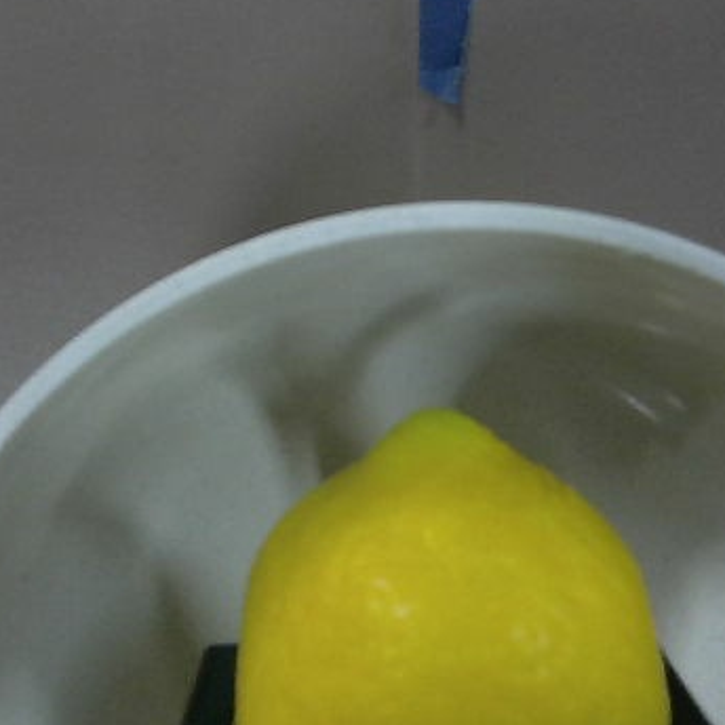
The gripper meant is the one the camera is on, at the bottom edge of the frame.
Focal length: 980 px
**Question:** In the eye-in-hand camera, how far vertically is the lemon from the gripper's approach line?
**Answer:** 0.9 in up

